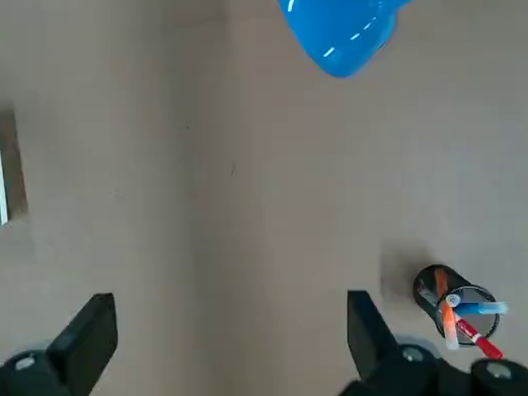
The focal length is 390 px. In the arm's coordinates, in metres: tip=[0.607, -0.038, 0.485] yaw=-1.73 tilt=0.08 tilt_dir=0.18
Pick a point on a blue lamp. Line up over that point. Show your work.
Blue lamp: at (342, 0)
Going straight down, the gripper lands at: (260, 178)
Error right in the picture ~ 0.070 m
Error up in the picture ~ 0.169 m
Picture right, in the arm's axes = (cos(yaw), sin(yaw)) = (cos(-1.73), sin(-1.73)) = (-0.159, -0.987)
Picture up, in the arm's axes = (-sin(yaw), cos(yaw)) = (0.987, -0.159)
Move = error right * picture right + error up * picture up = 0.070 * (-0.159, -0.987) + 0.169 * (0.987, -0.159) = (0.156, -0.096) m
New position = tip + move = (0.607, -0.038) + (0.156, -0.096) = (0.763, -0.134) m
Distance to move = sqrt(0.156**2 + (-0.096)**2) = 0.183 m
Lined up to begin with (within 0.02 m)? 0.183 >= 0.02, so no
